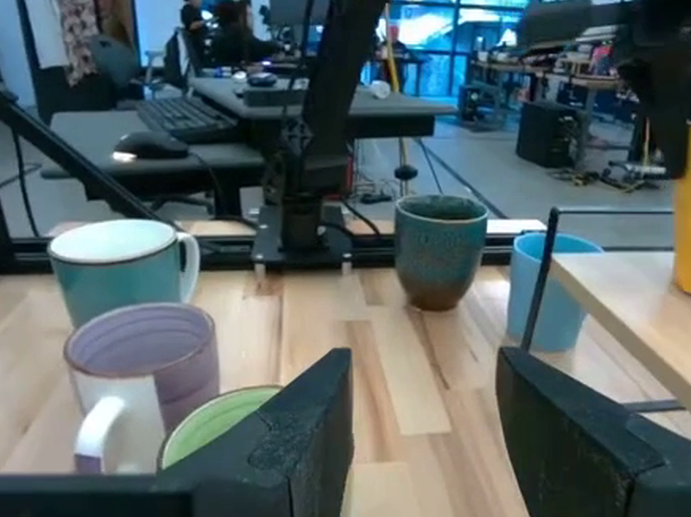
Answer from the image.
### If paper is unrolled rightward across the image from beyond both, which of the pale purple mug located at x=141, y=353 or the dark mug located at x=429, y=237 vanishes under it first?
The pale purple mug

### Which way does the blue mug located at x=117, y=258 slide in the picture if it's pulled toward the dark mug located at x=429, y=237, left or right?
Right

### If you swept your gaze across the photo from one side edge to the other, which edge, left or right, should you start from to reach the white handle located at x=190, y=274 as late as possible?
Right

### If you pan a magnifier upward starting at the photo's bottom edge, which of the white handle or the pale purple mug located at x=141, y=353 does it pass over first?
The pale purple mug

